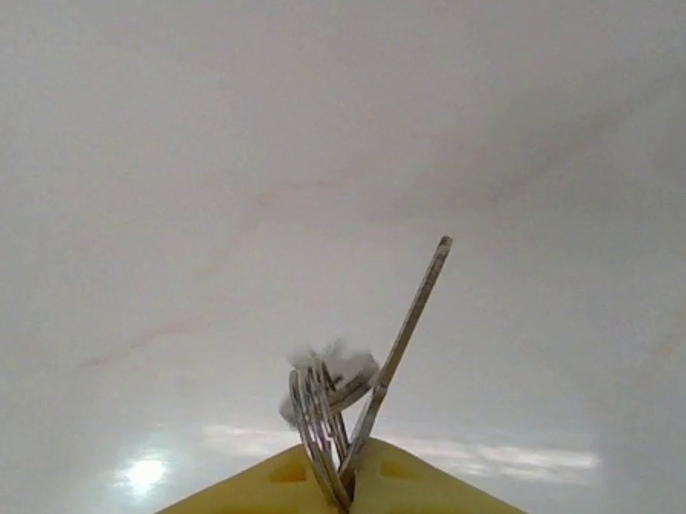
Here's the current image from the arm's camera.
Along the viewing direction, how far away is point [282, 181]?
Point [282, 181] appears at a camera distance of 15.7 cm.
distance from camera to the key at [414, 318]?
Looking through the camera, the key at [414, 318] is about 15.4 cm away.
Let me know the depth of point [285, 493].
The camera is separated from point [285, 493] by 7.4 cm.
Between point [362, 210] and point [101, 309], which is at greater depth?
Of point [362, 210] and point [101, 309], the more remote from the camera is point [101, 309].
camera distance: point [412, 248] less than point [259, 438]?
Yes
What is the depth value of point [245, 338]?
The z-distance from the camera to point [245, 338] is 17.0 cm.
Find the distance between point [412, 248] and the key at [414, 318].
The real-world distance between point [412, 248] and the key at [414, 318] is approximately 1.8 cm.
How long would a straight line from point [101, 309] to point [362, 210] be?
The distance separating point [101, 309] and point [362, 210] is roughly 8.9 cm.
